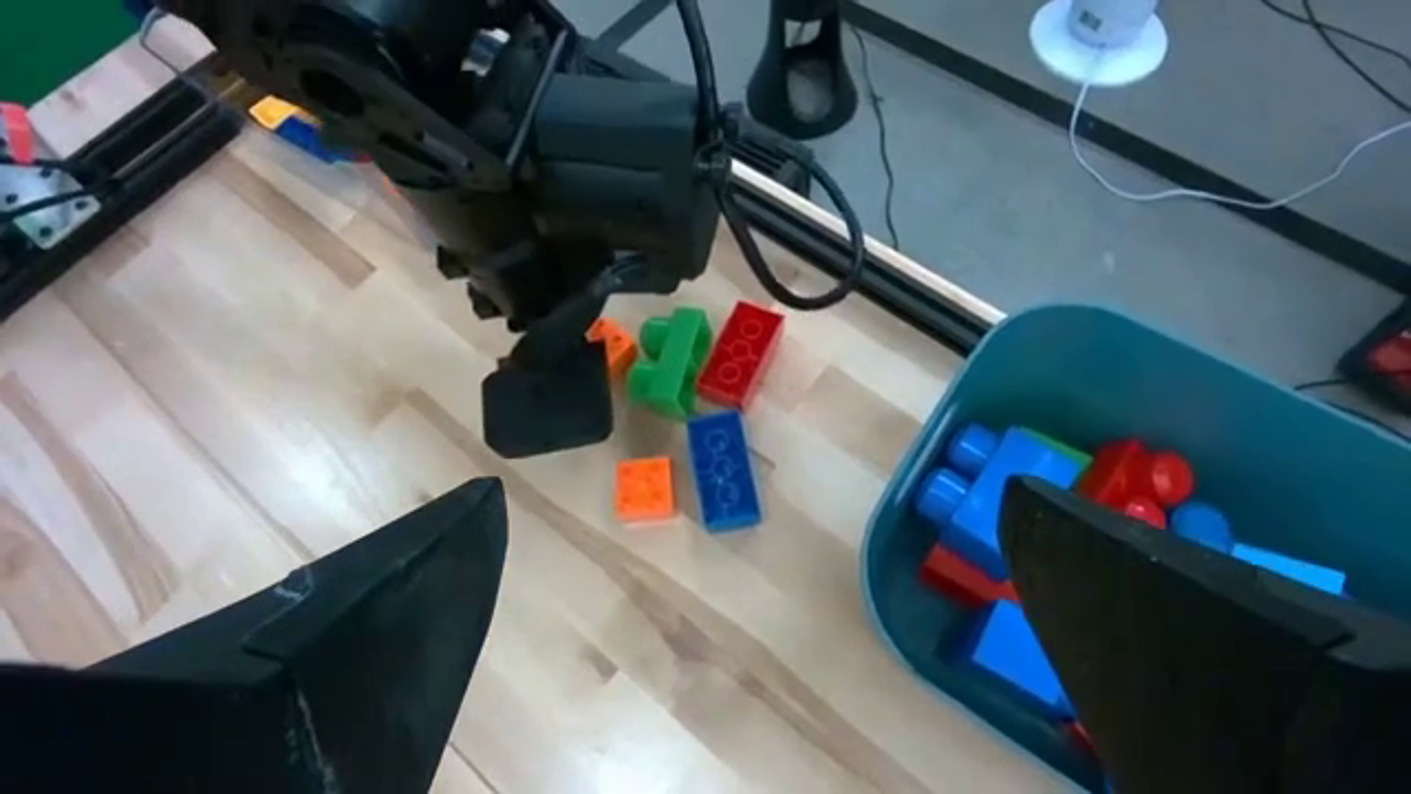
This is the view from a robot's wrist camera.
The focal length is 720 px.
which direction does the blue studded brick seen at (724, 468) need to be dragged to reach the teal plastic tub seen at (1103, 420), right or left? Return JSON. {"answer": "right"}
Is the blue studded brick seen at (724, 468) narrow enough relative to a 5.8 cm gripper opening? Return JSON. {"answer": true}
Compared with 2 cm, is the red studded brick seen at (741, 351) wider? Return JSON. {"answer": true}
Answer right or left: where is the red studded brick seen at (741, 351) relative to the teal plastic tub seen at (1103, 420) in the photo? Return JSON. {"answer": "left"}
